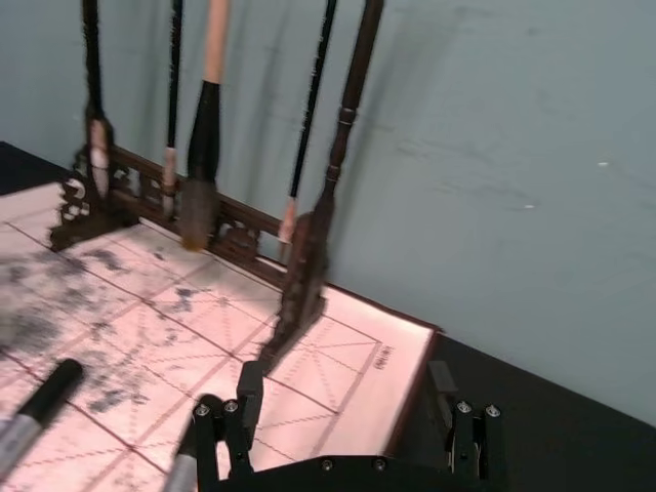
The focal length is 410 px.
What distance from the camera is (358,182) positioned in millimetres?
408

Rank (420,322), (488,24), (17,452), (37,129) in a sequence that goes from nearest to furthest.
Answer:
(17,452) → (488,24) → (420,322) → (37,129)

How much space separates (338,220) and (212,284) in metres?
0.146

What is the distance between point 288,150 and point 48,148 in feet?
1.263

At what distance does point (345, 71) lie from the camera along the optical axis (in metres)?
0.376

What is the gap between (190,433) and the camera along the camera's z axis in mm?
253

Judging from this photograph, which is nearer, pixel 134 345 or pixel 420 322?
pixel 134 345

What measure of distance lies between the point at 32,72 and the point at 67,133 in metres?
0.088

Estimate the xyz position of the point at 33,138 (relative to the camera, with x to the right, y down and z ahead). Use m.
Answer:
(-0.421, -0.155, 0.576)

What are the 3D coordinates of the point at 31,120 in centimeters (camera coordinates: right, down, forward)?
(-41.7, -17.8, 56.7)

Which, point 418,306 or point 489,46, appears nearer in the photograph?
point 489,46

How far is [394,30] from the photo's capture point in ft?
1.130

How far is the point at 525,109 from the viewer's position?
12.89 inches

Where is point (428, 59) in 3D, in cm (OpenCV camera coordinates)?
(8.8, -15.9, 34.3)

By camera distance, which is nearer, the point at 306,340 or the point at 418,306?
the point at 306,340

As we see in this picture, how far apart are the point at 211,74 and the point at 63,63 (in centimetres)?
35.9

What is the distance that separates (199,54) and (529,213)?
1.209ft

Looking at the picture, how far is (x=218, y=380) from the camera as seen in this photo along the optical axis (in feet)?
1.023

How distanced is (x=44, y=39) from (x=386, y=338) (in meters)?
0.556

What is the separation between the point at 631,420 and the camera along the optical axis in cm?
36.3

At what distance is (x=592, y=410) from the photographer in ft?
1.195

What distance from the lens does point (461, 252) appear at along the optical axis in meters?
0.391

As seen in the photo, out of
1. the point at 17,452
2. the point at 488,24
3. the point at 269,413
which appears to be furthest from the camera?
the point at 488,24
